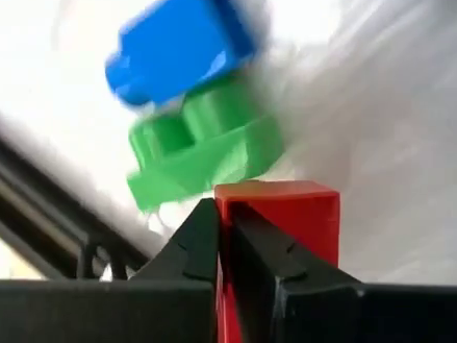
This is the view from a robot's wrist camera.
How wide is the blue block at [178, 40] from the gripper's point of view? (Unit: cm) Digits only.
3.2

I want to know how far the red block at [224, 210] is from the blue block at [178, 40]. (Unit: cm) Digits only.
6.2

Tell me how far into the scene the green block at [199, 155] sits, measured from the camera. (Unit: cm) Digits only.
13.1

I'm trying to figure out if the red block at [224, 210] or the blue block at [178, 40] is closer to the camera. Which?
red block

